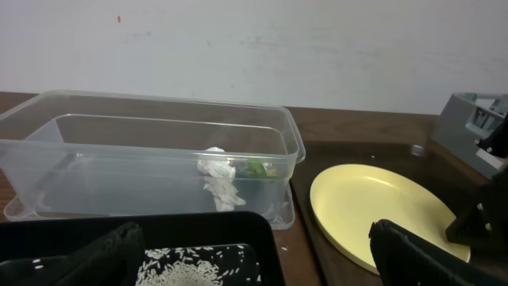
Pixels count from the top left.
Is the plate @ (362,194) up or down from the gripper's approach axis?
Down
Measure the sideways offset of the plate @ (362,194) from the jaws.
Right: 0.15 m
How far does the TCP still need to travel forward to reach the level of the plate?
0.23 m
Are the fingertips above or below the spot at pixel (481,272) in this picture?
Above
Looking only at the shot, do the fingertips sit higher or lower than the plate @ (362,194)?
Lower
